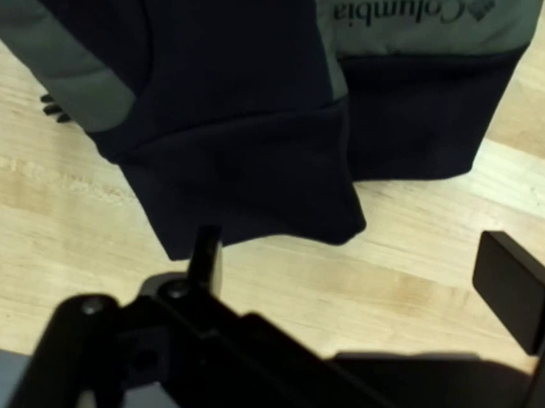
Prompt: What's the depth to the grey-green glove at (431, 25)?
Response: About 15.9 centimeters.

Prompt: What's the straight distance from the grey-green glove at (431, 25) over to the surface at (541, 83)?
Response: About 8.1 centimeters.

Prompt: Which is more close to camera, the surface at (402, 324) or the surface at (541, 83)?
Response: The surface at (541, 83).

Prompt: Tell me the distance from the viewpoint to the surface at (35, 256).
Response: About 24.1 centimeters.

